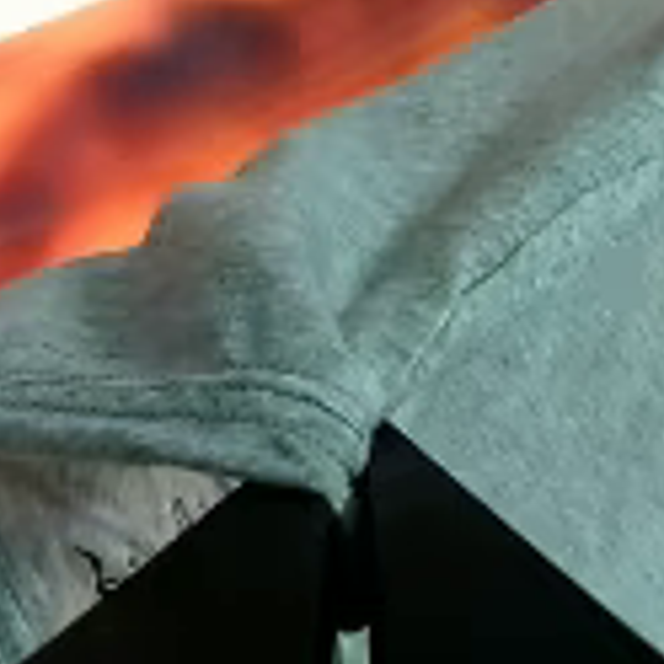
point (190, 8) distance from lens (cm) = 27.5
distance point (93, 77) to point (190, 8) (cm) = 2.9
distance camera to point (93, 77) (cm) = 26.2
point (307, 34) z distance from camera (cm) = 29.2
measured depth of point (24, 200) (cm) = 25.2
